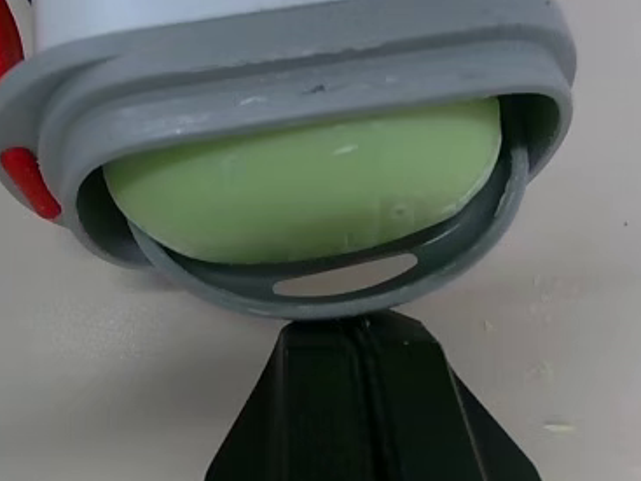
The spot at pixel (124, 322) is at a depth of 10.5 cm.
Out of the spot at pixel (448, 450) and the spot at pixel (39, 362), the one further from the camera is the spot at pixel (39, 362).
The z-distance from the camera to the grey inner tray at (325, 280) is 8.3 cm.
